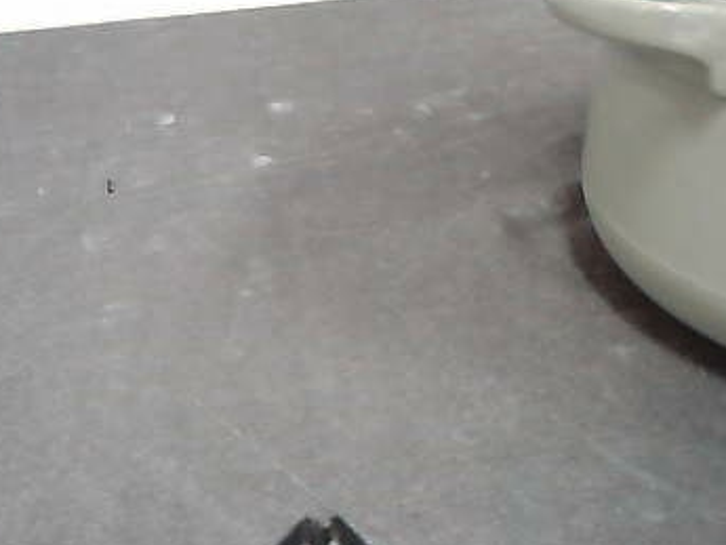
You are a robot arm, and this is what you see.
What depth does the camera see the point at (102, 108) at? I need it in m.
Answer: About 0.555 m.
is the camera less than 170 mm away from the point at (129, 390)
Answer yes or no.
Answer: no
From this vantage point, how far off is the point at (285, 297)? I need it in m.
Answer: Roughly 0.376 m.
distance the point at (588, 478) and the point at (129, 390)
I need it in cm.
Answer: My estimate is 15.5 cm.
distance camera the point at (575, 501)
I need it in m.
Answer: That's 0.277 m.
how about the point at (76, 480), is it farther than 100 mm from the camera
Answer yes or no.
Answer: yes
